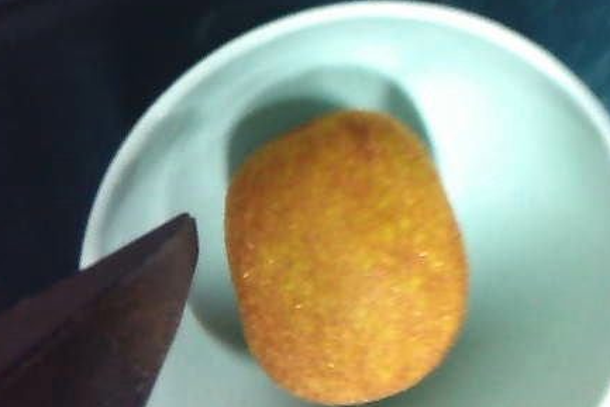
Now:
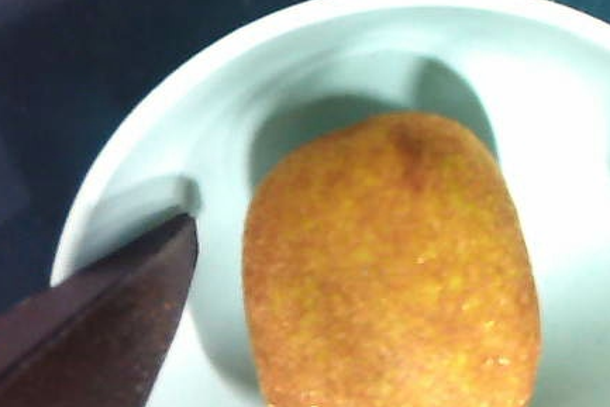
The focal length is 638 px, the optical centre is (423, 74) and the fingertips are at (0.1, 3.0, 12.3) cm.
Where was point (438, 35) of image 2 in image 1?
[376, 48]
